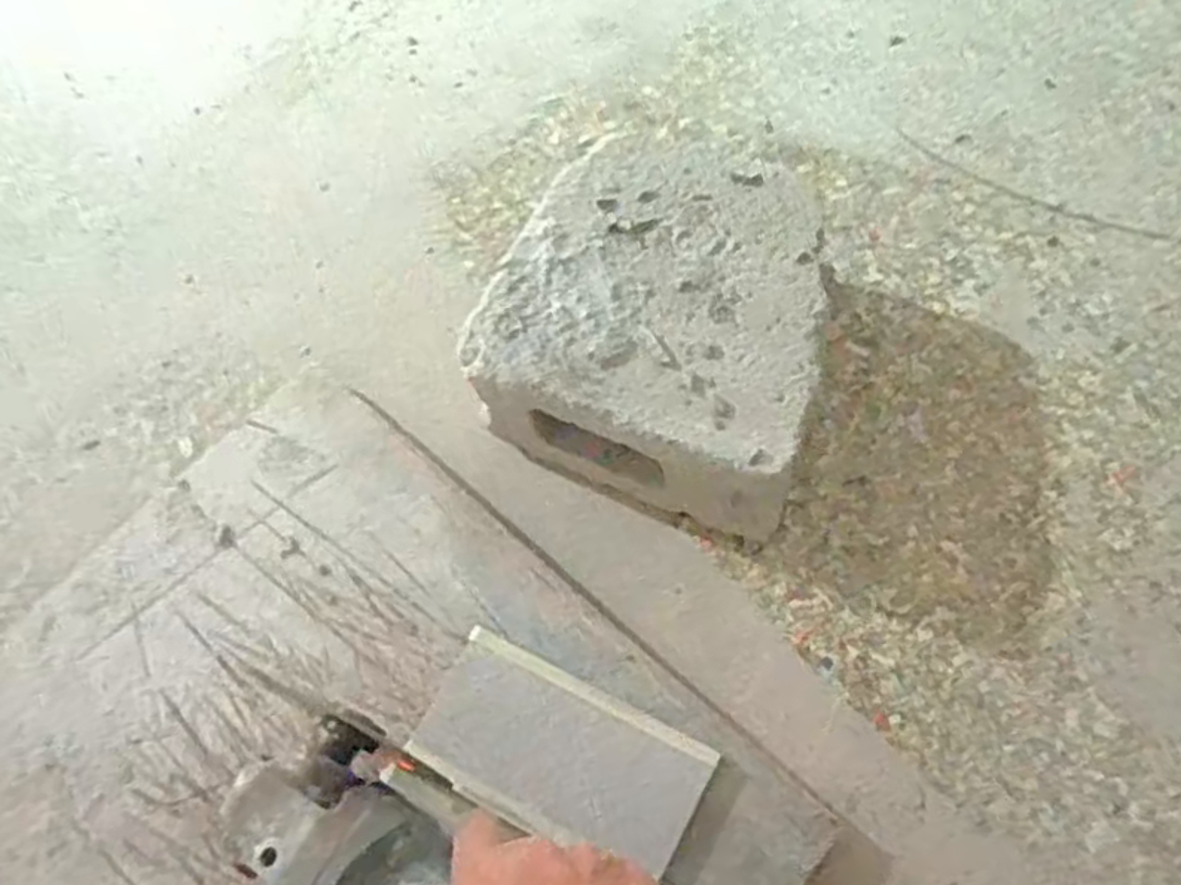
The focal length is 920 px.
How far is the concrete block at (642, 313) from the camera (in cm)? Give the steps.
Endpoints: (717, 139), (597, 486)
Physical size ~ 22.1 cm
Size in the image = sqrt((717 - 597)**2 + (486 - 139)**2) = 367 px
Distance = focal length * physical size / size in the image = 920 * 22.1 / 367 = 55.4 cm
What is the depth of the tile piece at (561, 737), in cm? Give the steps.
Endpoints: (435, 691), (689, 827)
Physical size ~ 15.1 cm
Size in the image = sqrt((689 - 435)**2 + (827 - 691)**2) = 288 px
Distance = focal length * physical size / size in the image = 920 * 15.1 / 288 = 48.2 cm
